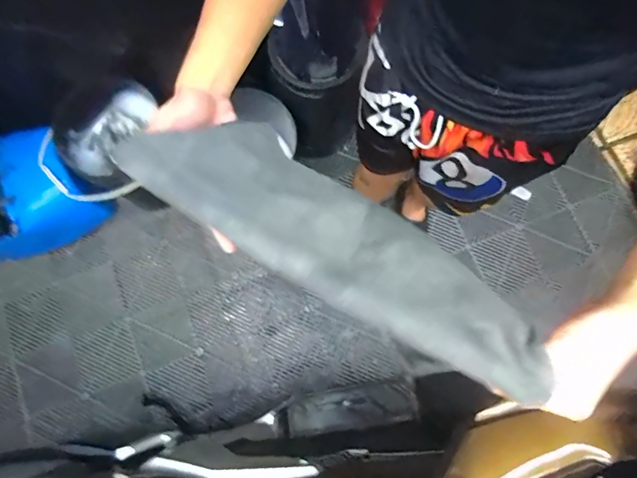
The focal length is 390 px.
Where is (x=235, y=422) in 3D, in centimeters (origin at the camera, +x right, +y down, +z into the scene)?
(-26.5, 57.9, 121.1)

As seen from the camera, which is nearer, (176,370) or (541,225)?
(176,370)

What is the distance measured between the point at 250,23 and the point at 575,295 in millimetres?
1392

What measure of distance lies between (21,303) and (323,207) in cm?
137.1

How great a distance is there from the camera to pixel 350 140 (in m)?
1.415

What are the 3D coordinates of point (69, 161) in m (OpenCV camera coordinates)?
(-0.731, -0.225, 1.093)

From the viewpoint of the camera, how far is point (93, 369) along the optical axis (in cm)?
123.4

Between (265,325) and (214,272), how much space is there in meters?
0.261

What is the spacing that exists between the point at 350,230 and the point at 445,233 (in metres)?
1.142

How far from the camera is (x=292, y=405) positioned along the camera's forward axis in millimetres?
991

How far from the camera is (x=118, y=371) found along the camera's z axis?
1.249 m

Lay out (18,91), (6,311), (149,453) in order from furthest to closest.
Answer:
(6,311) > (18,91) > (149,453)

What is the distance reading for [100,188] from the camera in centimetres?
100.0

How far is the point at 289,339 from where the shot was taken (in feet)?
4.242

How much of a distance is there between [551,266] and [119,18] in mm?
1519

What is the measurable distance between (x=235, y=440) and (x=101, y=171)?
89.4cm

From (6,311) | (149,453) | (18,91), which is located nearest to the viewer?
(149,453)

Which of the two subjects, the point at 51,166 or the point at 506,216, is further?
the point at 506,216

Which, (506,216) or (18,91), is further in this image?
(506,216)

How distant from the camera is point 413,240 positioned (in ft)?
1.243

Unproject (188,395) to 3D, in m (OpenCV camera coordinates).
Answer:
(-0.429, 0.512, 1.247)

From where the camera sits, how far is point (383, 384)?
101.8 cm

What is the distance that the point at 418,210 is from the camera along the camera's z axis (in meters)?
1.336
